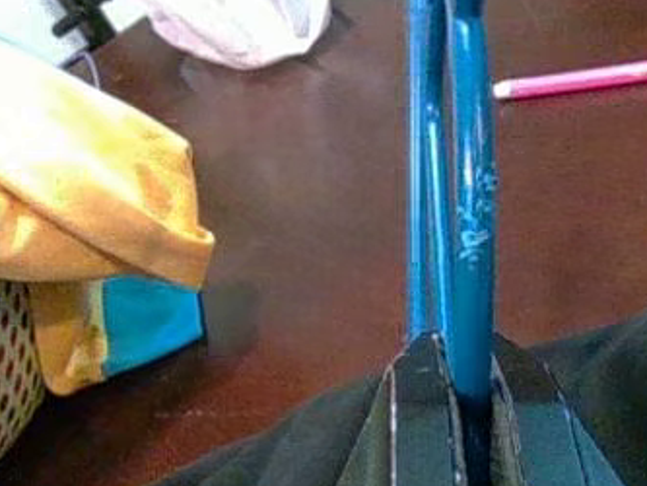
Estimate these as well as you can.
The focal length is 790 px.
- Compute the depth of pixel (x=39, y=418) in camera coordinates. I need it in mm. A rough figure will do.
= 381
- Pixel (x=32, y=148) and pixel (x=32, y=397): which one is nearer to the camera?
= pixel (x=32, y=148)
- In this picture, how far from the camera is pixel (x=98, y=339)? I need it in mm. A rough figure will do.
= 388
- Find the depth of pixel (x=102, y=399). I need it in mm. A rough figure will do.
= 372
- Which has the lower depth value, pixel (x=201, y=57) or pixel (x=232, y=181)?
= pixel (x=232, y=181)
